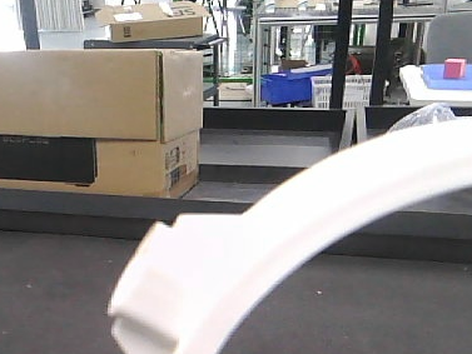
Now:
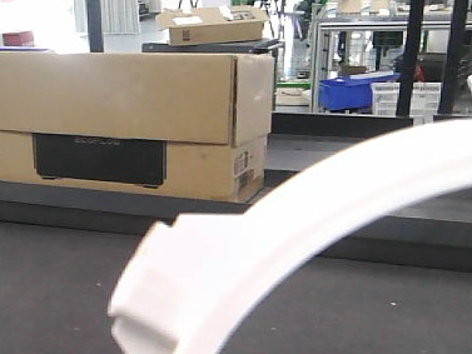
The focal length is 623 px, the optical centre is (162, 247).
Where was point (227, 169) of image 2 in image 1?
[157, 165]
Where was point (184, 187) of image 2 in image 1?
[116, 184]
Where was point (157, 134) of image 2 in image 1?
[85, 131]
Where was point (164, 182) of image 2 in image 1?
[95, 179]
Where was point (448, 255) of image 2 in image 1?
[372, 243]
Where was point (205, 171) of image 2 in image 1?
[136, 168]
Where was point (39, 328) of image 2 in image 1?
out of view
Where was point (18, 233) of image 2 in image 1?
out of view
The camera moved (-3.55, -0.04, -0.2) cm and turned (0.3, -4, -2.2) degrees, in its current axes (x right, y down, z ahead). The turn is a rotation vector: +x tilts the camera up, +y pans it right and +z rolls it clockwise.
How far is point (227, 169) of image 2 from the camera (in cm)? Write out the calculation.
Match in image 1: (157, 165)
Lens distortion: small
Corrected for the turn = (157, 165) rotated by (-0.3, 4, 2.2) degrees = (204, 169)
Disparity in x = 204 - 227 = -23 px
Pixels from centre = 204 - 162 = 42 px
Depth = (focal length * move right - pixels from centre * move ahead) / disparity = (623 * (-3.55) - 42 * (-0.2)) / (-23) = (-2211.65 - (-8.4)) / (-23) = -2203.25 / (-23) = 95.8 cm
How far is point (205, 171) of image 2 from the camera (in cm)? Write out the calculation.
Match in image 1: (136, 168)
Lens distortion: small
Corrected for the turn = (136, 168) rotated by (-0.3, 4, 2.2) degrees = (182, 171)
Disparity in x = 182 - 205 = -23 px
Pixels from centre = 182 - 162 = 20 px
Depth = (focal length * move right - pixels from centre * move ahead) / disparity = (623 * (-3.55) - 20 * (-0.2)) / (-23) = (-2211.65 - (-4)) / (-23) = -2207.65 / (-23) = 96.0 cm
